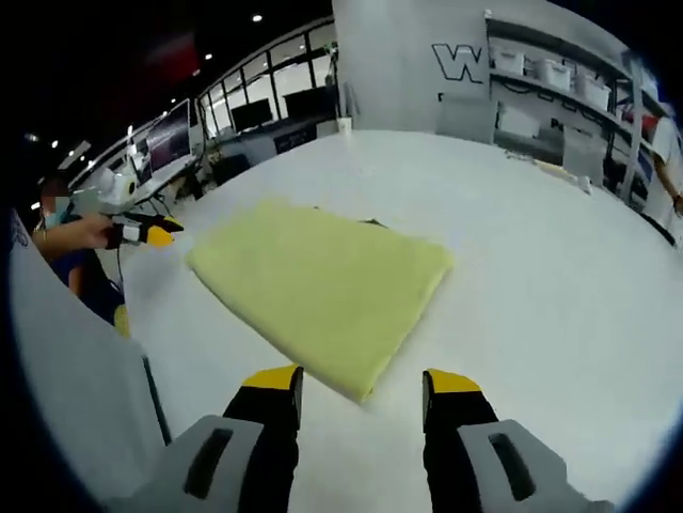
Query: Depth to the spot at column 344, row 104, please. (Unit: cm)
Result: ~207.0cm
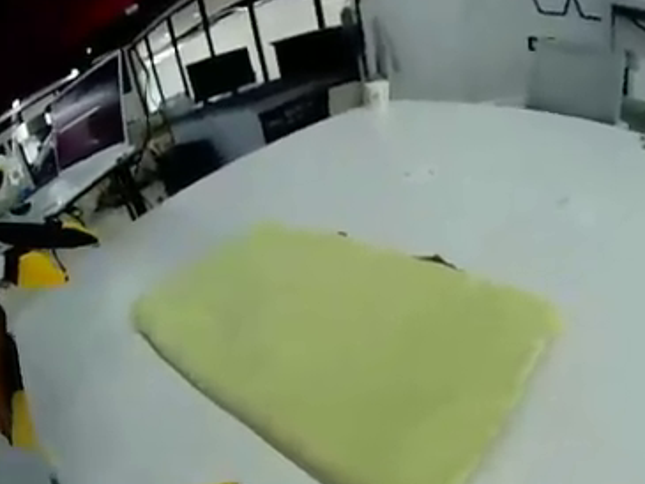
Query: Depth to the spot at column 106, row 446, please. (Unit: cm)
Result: ~25.0cm
